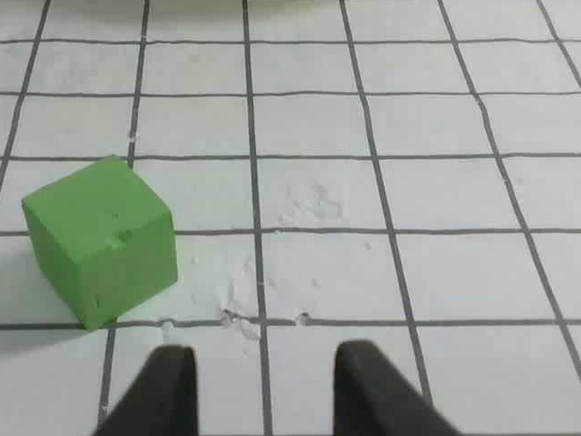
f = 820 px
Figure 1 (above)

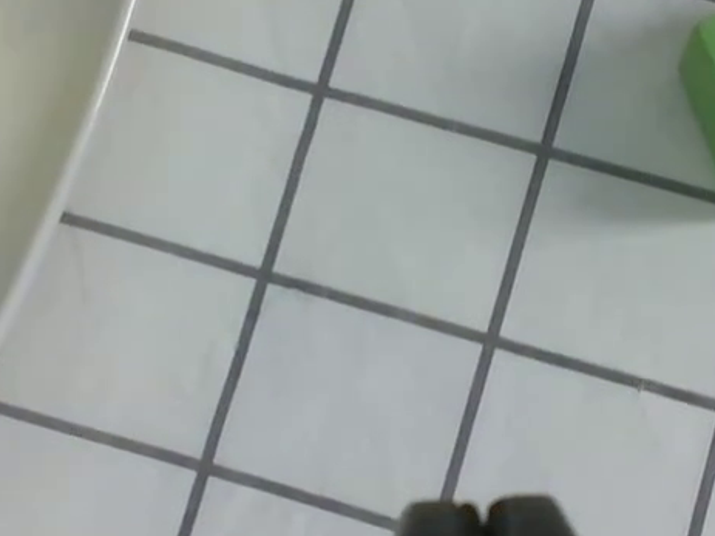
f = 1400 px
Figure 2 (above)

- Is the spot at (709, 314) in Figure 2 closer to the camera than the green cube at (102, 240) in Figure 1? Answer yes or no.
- No.
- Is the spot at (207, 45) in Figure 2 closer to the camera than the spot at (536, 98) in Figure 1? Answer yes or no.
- Yes.
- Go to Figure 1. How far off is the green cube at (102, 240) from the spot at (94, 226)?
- 0.6 centimetres.
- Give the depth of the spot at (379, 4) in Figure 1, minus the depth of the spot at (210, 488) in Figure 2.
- 12.2 centimetres.
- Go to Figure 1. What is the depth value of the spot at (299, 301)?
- 27.2 centimetres.
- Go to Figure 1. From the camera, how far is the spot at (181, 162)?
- 31.6 centimetres.
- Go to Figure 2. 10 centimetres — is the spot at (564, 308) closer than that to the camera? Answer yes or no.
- No.
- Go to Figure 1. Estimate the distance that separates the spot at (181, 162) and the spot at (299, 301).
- 8.0 centimetres.
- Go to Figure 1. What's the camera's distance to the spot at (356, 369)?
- 10.6 centimetres.
